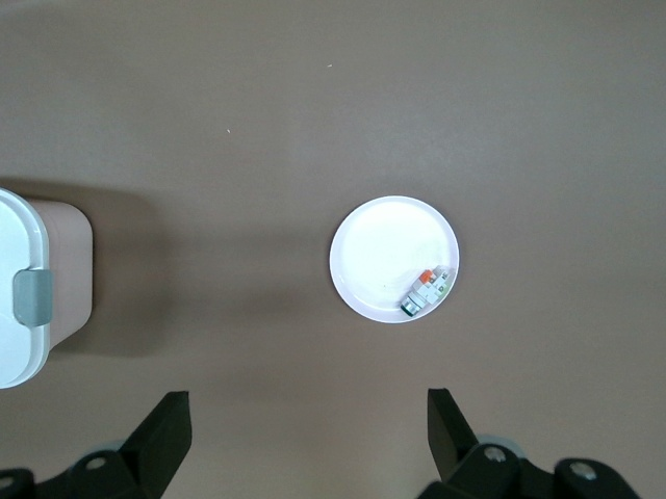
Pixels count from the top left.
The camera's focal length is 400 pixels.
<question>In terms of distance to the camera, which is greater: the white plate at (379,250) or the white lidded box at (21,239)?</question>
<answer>white plate</answer>
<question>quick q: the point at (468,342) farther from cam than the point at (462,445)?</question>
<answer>Yes</answer>
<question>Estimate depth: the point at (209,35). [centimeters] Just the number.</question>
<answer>55.0</answer>
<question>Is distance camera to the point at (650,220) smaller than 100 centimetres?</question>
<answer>Yes</answer>
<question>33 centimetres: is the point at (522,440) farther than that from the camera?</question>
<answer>Yes</answer>
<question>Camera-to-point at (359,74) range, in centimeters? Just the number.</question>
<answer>55.4</answer>
